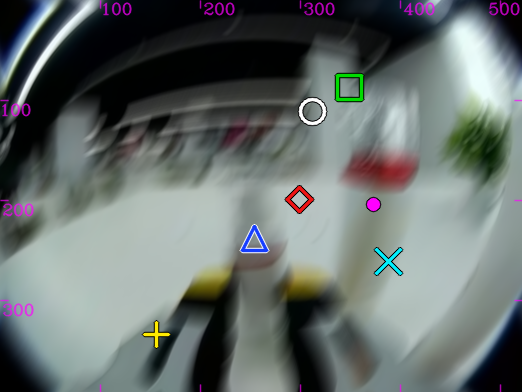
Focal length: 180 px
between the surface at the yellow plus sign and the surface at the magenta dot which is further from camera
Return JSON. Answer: {"estimate": "surface at the magenta dot"}
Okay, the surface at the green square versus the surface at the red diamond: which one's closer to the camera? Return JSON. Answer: {"estimate": "surface at the red diamond"}
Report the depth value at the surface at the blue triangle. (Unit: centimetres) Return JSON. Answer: {"estimate_cm": 9.0}
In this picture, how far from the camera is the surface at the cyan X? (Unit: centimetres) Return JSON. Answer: {"estimate_cm": 8.2}
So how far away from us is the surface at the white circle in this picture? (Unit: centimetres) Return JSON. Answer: {"estimate_cm": 238.9}
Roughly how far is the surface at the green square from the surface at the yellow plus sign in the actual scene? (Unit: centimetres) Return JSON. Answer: {"estimate_cm": 299.7}
